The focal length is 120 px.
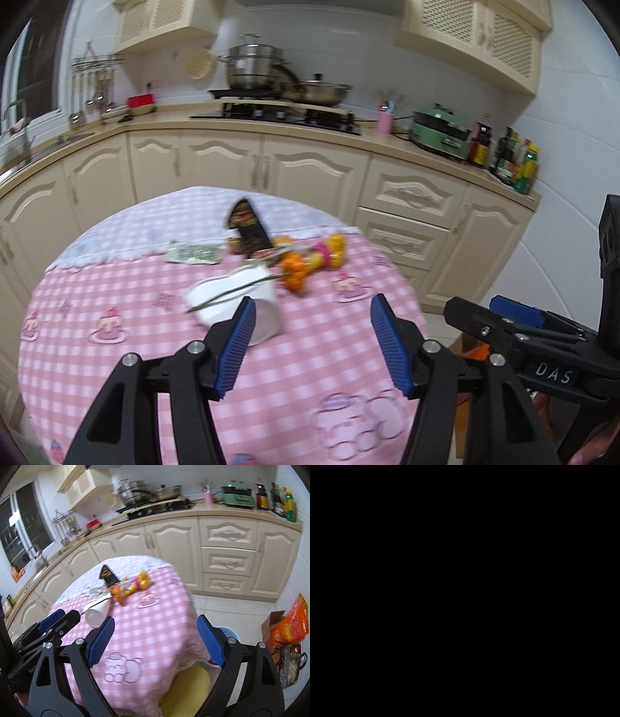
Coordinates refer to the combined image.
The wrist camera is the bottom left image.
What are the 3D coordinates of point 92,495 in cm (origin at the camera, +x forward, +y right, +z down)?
(115.2, -89.2, -125.4)

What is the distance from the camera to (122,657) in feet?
0.610

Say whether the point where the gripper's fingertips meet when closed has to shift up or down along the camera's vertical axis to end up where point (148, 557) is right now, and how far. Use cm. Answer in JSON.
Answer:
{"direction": "up", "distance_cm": 13.6}

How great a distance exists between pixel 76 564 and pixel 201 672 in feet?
4.618

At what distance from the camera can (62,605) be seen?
1.239ft

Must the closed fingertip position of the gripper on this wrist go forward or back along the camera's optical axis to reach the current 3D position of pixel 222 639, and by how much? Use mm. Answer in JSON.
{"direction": "back", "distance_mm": 57}

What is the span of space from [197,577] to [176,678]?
0.826m

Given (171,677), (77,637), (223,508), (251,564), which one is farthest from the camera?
(251,564)

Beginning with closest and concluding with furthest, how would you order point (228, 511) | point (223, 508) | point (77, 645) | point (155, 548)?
point (77, 645) < point (228, 511) < point (223, 508) < point (155, 548)

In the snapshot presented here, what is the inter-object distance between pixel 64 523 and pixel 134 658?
79.39 inches

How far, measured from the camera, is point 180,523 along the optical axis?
71.0 centimetres

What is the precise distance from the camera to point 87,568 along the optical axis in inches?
49.16

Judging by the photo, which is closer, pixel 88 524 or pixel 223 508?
pixel 223 508

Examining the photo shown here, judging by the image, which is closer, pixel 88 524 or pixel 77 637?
pixel 77 637

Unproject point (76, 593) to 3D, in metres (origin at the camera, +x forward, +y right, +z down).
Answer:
(0.401, -0.317, 0.038)

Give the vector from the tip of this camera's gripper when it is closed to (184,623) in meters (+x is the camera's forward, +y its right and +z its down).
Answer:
(0.082, 0.052, 0.037)

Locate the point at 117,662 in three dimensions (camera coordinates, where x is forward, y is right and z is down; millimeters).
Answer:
(179, -70, 144)

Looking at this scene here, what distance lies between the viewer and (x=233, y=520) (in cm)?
53.0

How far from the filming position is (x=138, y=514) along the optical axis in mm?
875

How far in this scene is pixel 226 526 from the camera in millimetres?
583

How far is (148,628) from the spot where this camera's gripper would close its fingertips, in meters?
0.106

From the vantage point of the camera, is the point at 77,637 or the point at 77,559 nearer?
the point at 77,637

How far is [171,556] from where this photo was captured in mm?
932

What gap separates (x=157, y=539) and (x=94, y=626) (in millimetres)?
784

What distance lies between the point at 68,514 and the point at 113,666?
208.1 cm

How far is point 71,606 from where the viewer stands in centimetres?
35.2

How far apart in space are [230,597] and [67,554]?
1.693 m
